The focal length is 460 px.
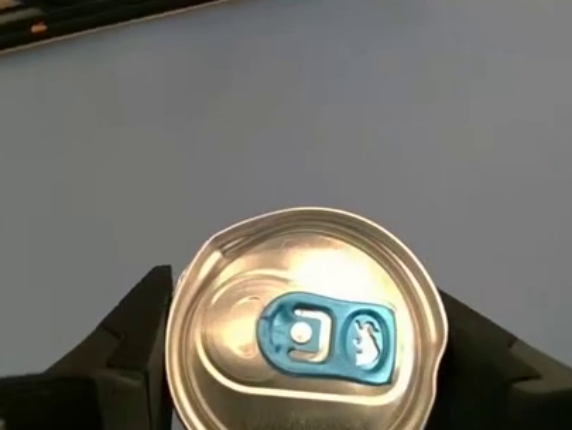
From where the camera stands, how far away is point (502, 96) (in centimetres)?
28.4

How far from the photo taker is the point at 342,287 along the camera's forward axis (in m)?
0.090

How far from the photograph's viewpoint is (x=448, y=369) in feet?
0.270

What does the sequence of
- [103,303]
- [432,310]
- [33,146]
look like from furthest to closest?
[33,146] > [103,303] > [432,310]

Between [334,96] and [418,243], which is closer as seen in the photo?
[418,243]

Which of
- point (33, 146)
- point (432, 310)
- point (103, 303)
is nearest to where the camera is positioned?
point (432, 310)

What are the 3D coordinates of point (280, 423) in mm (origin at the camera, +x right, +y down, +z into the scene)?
(-1, 37, 80)

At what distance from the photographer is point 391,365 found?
8.2 centimetres

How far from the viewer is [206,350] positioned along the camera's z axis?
8.3 centimetres

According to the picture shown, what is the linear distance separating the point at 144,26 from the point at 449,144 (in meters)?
0.222

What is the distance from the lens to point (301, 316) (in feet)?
0.286

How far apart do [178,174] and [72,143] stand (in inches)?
3.03

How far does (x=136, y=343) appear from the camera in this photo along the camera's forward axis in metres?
0.070

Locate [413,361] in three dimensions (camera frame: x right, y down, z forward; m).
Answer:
(0.023, 0.026, 0.083)

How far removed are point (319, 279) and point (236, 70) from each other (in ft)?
0.793

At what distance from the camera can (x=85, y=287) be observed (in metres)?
0.246

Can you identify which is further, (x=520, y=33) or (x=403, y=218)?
(x=520, y=33)

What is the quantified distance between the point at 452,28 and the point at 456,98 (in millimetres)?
56

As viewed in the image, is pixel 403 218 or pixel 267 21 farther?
pixel 267 21

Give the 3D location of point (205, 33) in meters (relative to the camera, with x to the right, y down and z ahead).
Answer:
(-0.056, -0.126, 0.318)

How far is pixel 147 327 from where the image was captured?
0.076 metres

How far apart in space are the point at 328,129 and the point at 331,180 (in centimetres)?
3.6

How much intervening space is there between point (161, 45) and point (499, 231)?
0.797 feet
